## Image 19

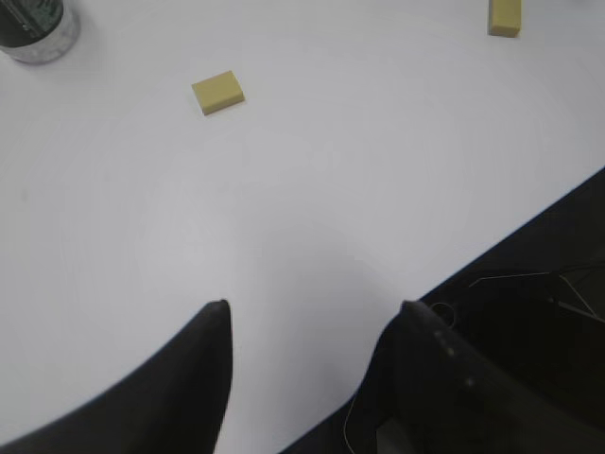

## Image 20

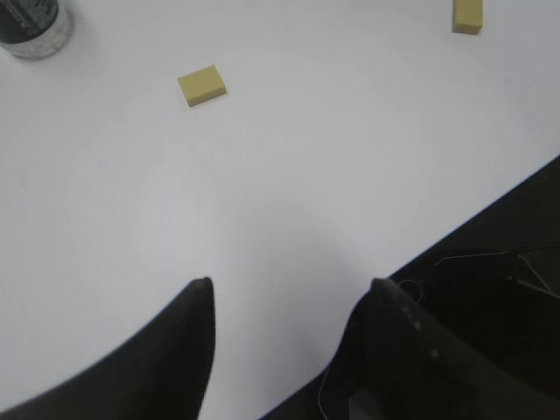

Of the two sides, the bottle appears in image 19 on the left.
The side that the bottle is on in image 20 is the left.
